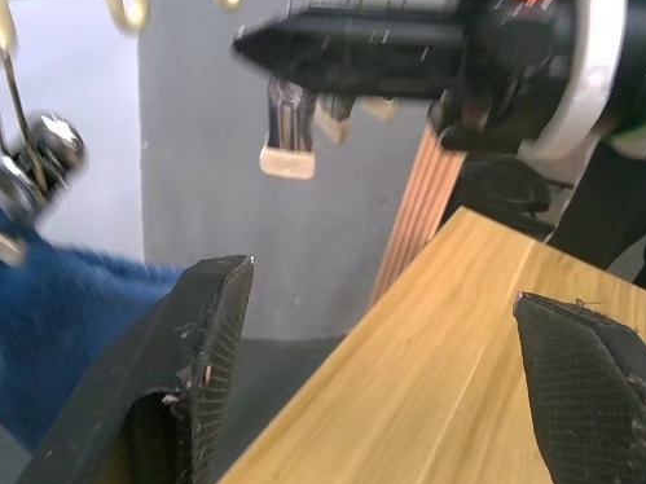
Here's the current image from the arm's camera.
more distant: point (526, 260) or point (575, 451) = Point (526, 260).
range delta point (326, 469) minus point (607, 407) = 27 centimeters.
point-to-point distance point (557, 113)–point (526, 260) = 41 centimeters.
point (619, 14) or point (457, 432) in front = Point (619, 14).
point (557, 113) depth value = 16 centimeters.
